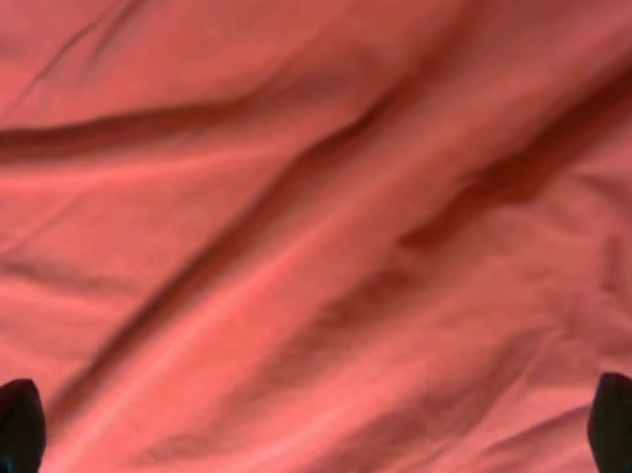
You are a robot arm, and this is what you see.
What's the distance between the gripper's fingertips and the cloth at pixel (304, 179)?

roughly 5.1 inches

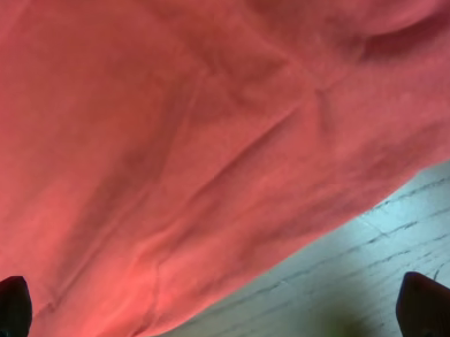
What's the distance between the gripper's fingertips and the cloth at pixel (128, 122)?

roughly 4.7 inches

